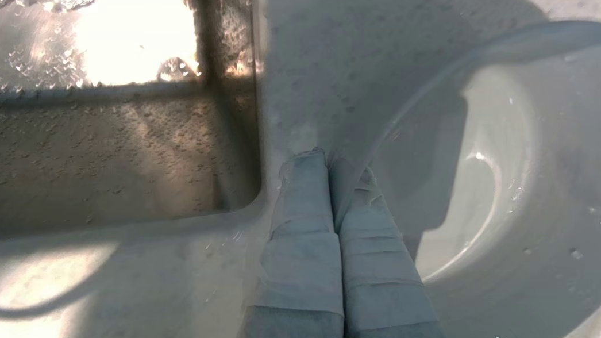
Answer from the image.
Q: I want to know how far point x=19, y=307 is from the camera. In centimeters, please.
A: 15.5 cm.
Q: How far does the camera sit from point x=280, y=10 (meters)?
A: 0.143 m.
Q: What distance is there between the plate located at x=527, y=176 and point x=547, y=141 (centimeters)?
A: 1.9 cm.
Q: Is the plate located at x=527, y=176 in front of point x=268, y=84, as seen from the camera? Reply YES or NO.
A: NO.
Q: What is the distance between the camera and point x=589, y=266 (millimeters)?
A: 167 mm.
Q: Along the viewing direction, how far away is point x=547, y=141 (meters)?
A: 0.167 m.
